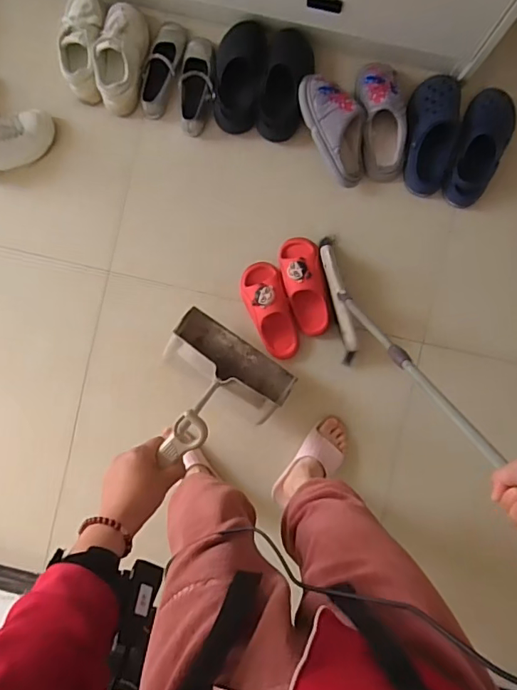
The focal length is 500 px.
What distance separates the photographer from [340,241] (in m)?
1.288

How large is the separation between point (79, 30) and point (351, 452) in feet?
3.964

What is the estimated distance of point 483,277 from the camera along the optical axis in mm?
1285

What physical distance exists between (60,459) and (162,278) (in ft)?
1.791

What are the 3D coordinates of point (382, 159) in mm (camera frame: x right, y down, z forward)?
(307, -461, 1235)

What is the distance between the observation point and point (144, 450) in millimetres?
528

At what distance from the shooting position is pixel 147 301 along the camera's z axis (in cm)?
131.1

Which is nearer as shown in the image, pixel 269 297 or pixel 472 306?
pixel 269 297

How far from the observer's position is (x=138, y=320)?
1318 mm

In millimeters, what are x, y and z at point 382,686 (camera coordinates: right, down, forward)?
(91, 251, 366)

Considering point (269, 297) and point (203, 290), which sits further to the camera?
point (203, 290)

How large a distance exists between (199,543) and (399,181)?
0.993 m

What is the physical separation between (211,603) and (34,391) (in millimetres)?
955

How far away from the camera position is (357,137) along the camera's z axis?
1.209 meters

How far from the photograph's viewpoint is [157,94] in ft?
3.979

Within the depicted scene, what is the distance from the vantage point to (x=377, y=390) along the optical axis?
1256 mm

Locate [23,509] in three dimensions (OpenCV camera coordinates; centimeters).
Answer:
(-62.3, 43.6, 131.9)

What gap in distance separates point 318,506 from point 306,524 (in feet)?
0.117

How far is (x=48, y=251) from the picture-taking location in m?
1.279

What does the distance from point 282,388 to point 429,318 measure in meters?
0.419

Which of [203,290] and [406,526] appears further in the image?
[203,290]
